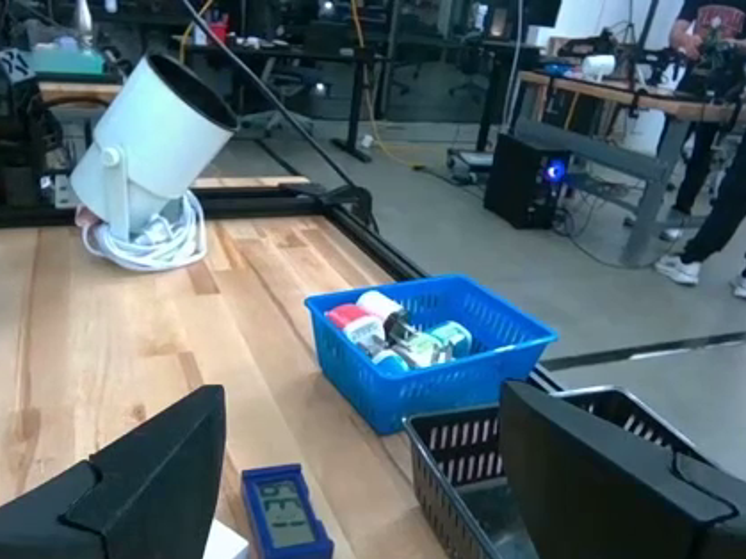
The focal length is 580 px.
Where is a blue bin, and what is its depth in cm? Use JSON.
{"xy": [451, 385], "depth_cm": 38.0}
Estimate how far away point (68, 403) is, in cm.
39.2
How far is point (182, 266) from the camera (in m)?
0.609
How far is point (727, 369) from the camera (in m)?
2.222
